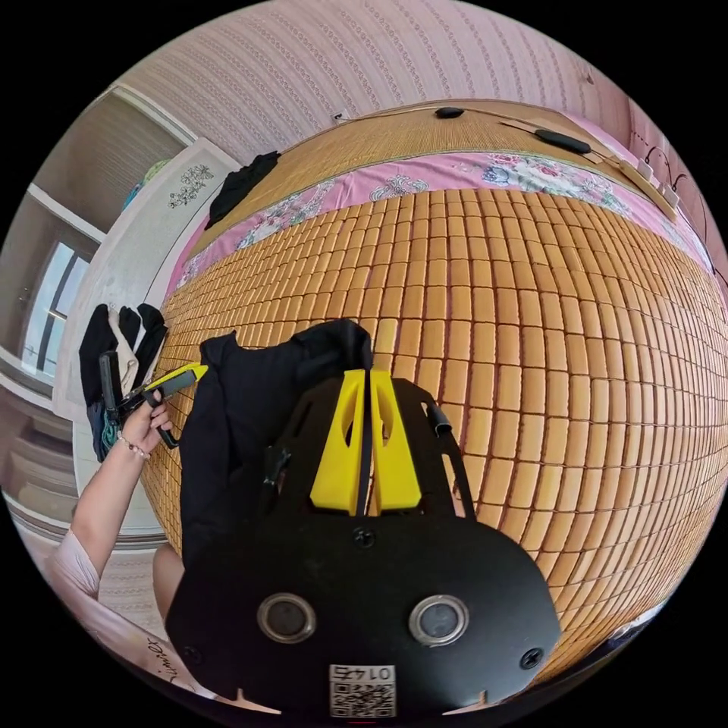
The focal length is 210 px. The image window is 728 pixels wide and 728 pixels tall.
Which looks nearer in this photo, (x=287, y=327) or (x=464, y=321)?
(x=464, y=321)

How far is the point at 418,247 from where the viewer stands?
22.5 centimetres

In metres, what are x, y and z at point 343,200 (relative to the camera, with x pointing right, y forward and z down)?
(-0.038, 0.321, -0.319)

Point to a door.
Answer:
[57, 311]

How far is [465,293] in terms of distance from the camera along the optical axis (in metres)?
0.188

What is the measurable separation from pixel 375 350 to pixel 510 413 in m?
0.137

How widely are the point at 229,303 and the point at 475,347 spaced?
45.0 cm

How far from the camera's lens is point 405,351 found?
0.651ft

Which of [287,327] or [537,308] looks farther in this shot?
[287,327]

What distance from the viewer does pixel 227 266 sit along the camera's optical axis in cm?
44.9

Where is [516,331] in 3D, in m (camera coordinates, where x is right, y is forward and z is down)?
(0.136, 0.160, -0.037)

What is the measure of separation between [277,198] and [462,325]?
66.0cm

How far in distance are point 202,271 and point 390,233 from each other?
68.5 centimetres

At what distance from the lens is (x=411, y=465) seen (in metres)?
0.068

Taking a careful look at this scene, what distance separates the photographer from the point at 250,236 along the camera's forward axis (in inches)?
17.76

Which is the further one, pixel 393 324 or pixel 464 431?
pixel 393 324

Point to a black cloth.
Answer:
(243,182)

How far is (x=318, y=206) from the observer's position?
350 mm

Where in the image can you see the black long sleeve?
[243,409]

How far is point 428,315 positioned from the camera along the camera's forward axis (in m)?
0.198
